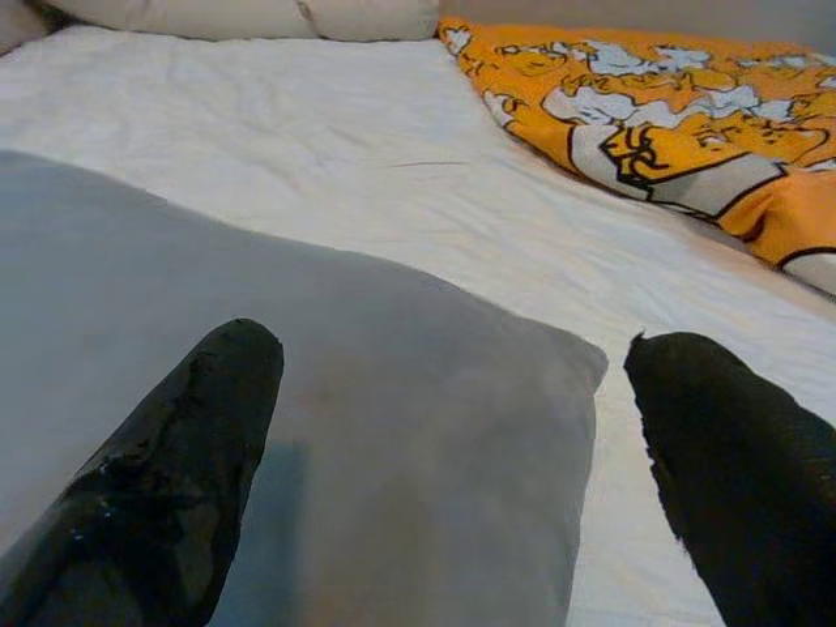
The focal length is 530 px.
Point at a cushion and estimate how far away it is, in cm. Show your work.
Position in the image: (355, 20)
Edge pixels: (85, 20), (435, 20)
Span in the image = 435 - 85 = 350 px
Actual span ~ 60.3 cm
Depth = focal length * actual span / span in the image = 530 * 60.3 / 350 = 91.3 cm
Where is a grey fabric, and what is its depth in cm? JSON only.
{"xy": [416, 499], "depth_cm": 14.0}
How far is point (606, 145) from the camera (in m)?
0.559
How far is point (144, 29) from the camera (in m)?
0.879
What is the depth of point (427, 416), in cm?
15.7
